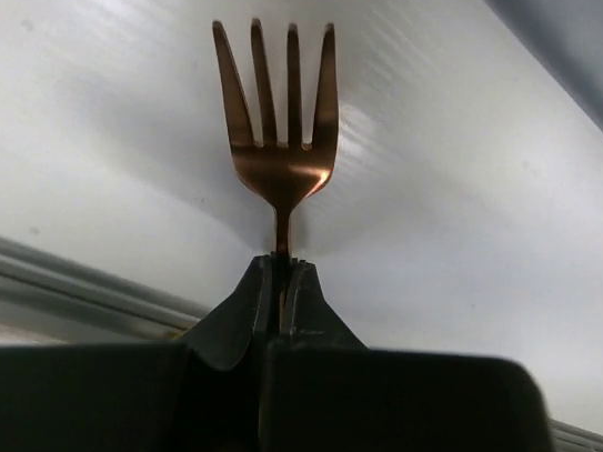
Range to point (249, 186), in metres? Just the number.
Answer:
0.119
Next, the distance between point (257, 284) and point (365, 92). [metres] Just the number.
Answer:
0.057
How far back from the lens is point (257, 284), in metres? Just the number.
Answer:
0.115
